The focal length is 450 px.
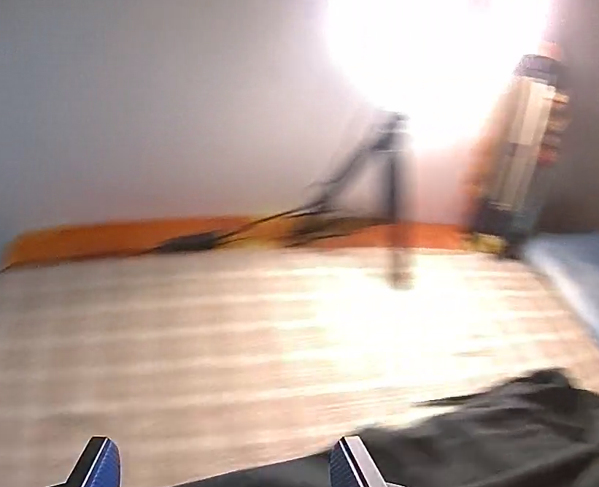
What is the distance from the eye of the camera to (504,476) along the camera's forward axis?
296 millimetres

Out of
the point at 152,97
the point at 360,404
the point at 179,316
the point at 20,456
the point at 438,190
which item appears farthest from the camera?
the point at 438,190

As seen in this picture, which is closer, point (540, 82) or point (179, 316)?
point (179, 316)

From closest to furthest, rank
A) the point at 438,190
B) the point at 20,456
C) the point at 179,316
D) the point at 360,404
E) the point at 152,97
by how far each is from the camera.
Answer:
1. the point at 20,456
2. the point at 360,404
3. the point at 179,316
4. the point at 152,97
5. the point at 438,190

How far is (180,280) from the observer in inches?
17.41

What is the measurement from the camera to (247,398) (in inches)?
13.11

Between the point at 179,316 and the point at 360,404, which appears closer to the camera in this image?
the point at 360,404

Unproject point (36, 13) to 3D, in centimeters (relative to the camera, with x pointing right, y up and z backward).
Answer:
(-25.5, 25.7, -36.9)

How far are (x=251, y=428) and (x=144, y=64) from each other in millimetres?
380

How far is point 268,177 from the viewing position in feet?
1.831

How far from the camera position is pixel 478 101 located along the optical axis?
1.883 ft

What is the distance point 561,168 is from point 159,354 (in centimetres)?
70.6

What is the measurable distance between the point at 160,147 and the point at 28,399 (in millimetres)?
316

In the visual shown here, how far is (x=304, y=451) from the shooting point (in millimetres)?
300

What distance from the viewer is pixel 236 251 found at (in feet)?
1.634

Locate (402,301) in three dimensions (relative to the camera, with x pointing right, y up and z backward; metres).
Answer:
(0.111, -0.059, -0.474)

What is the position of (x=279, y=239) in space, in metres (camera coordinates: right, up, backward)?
(-0.024, 0.004, -0.532)

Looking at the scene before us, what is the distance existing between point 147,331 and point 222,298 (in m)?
0.083

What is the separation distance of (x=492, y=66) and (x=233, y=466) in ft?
1.892

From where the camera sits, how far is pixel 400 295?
481 mm

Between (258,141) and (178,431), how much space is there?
349 mm

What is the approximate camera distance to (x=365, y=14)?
1.211 feet

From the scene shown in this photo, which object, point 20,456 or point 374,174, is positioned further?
point 374,174
